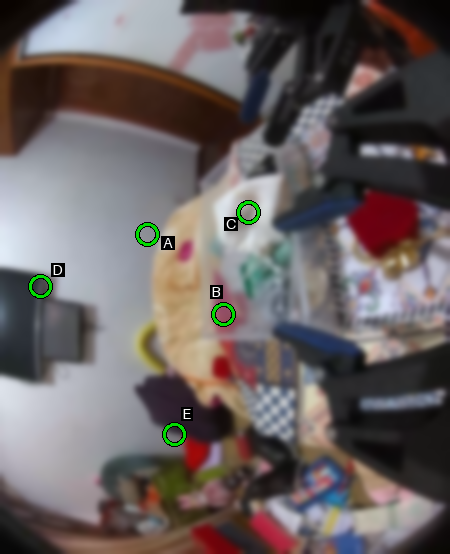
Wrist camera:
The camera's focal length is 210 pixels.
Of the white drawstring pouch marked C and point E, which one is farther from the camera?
point E
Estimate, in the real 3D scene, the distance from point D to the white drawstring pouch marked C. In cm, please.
147.2 centimeters
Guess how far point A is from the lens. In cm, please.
164.5 centimeters
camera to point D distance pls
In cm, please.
101.4 centimeters
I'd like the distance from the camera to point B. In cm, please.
29.9 centimeters
